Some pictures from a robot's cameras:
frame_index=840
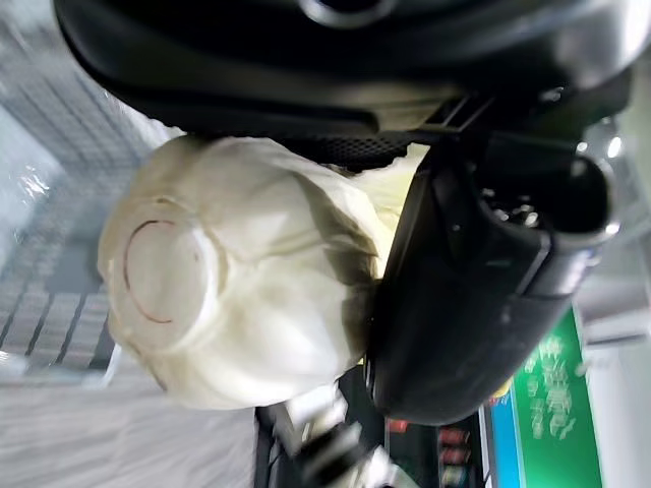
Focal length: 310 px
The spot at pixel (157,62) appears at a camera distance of 5 centimeters.
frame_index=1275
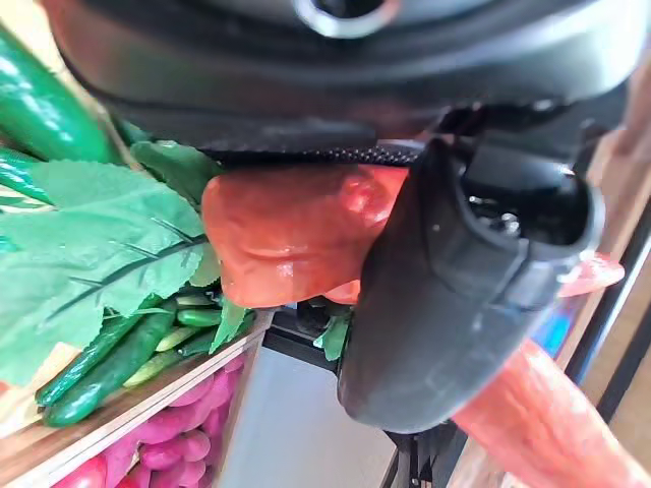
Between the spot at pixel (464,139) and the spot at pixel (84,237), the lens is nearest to the spot at pixel (464,139).
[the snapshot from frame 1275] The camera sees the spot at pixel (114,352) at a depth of 34 centimeters.
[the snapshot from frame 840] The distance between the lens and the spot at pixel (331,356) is 8 centimeters.
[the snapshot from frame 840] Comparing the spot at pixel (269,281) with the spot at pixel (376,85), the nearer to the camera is the spot at pixel (376,85).
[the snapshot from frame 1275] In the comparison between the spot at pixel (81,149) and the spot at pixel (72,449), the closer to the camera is the spot at pixel (81,149).
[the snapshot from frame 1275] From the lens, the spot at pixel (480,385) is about 7 centimeters away.
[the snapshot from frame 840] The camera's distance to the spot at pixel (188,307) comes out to 7 centimeters.
